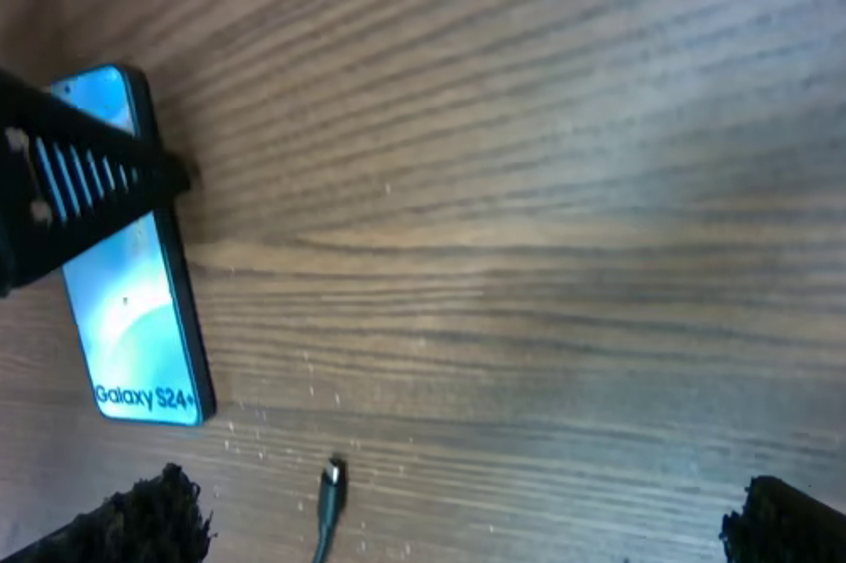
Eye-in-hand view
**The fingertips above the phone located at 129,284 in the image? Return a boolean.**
False.

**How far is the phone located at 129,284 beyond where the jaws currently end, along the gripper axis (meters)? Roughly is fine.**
Close to 0.15 meters.

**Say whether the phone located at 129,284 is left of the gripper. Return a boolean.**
True

